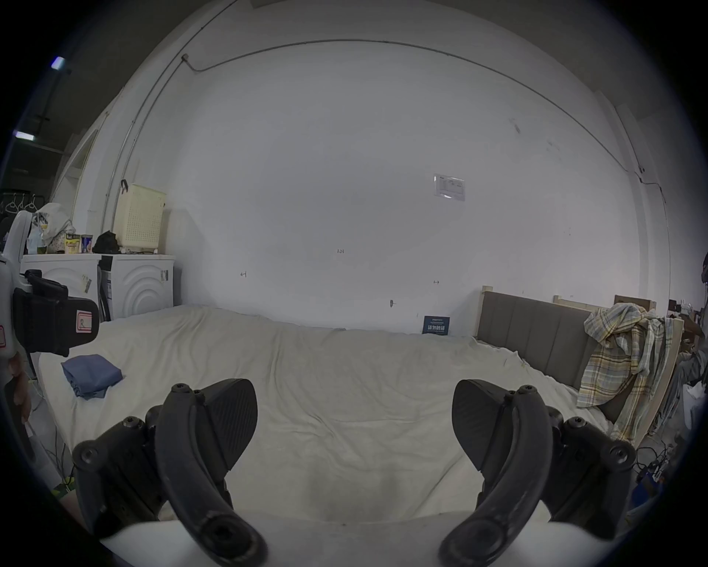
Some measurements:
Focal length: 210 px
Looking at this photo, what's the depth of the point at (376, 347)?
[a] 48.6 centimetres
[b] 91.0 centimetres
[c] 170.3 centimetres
[b] 91.0 centimetres
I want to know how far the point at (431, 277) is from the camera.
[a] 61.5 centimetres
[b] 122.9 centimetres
[b] 122.9 centimetres
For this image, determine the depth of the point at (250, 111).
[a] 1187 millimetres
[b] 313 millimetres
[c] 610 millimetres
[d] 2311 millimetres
[a] 1187 millimetres
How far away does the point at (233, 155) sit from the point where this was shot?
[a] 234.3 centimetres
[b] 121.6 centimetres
[b] 121.6 centimetres
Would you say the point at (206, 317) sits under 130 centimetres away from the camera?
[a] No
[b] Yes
[b] Yes
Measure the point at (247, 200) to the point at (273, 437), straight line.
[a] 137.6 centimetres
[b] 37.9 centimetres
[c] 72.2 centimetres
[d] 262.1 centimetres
[a] 137.6 centimetres
